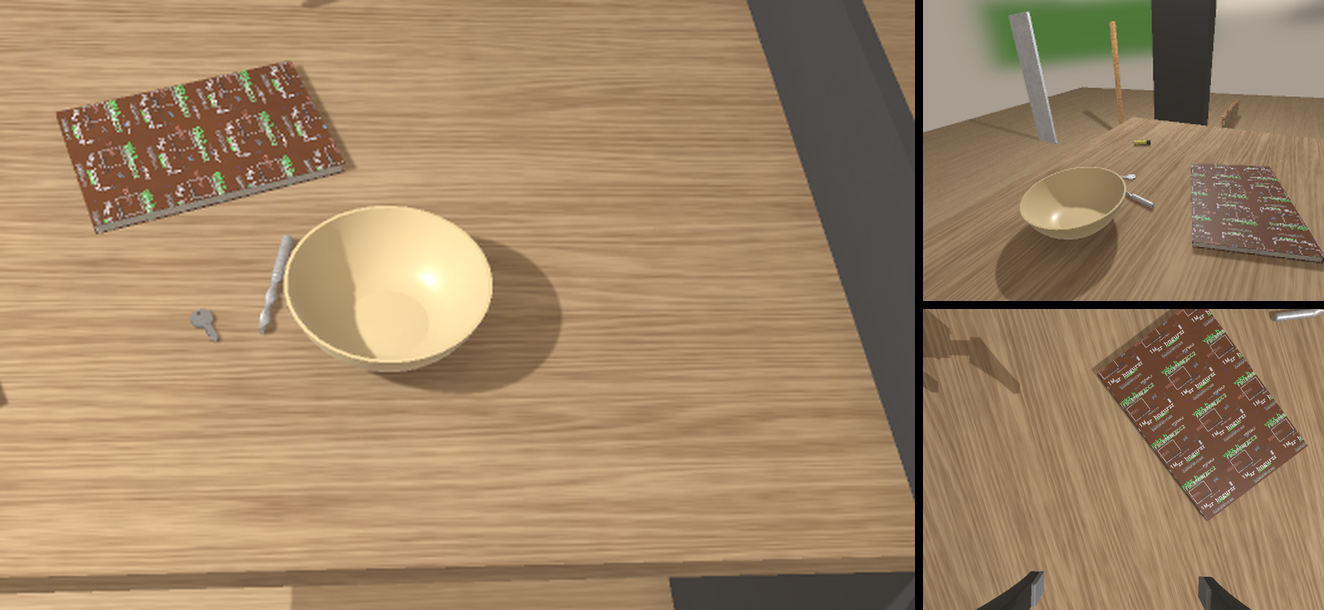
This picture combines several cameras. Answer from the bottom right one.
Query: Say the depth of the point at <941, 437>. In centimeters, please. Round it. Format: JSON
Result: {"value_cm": 36}
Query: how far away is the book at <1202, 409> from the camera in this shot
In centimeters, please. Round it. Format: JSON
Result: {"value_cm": 36}
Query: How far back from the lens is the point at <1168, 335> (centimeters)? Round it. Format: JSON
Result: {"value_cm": 35}
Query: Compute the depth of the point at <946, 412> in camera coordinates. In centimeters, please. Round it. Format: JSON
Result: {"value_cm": 36}
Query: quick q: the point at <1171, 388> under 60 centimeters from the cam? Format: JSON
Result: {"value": true}
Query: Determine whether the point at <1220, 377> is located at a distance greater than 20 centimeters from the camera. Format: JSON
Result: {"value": true}
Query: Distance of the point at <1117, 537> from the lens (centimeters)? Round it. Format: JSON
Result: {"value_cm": 37}
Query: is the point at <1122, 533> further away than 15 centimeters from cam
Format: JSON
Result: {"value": true}
